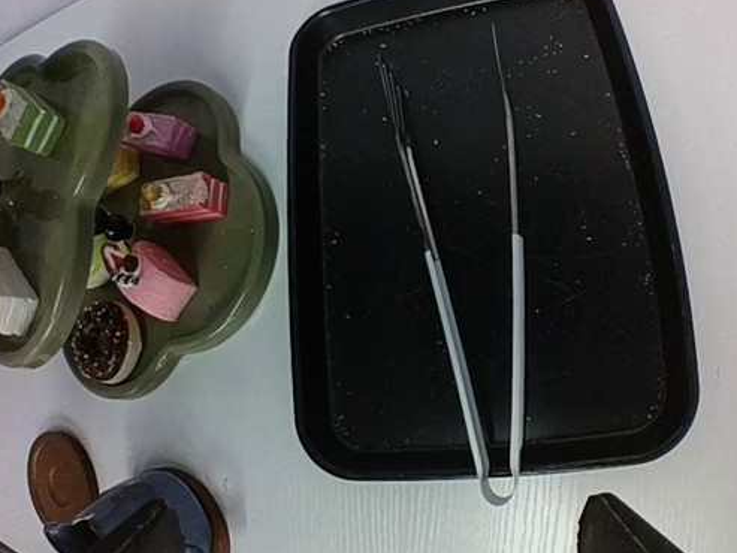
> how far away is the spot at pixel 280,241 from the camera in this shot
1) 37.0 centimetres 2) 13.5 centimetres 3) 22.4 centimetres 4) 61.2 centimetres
1
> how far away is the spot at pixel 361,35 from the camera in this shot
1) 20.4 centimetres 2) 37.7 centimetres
2
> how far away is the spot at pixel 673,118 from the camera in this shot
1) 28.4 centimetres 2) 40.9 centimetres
1
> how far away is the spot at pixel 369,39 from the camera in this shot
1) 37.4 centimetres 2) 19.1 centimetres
1
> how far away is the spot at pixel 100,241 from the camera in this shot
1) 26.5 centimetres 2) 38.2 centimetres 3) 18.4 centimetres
2
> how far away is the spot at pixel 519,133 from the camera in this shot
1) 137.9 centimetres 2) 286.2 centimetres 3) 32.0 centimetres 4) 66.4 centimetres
3
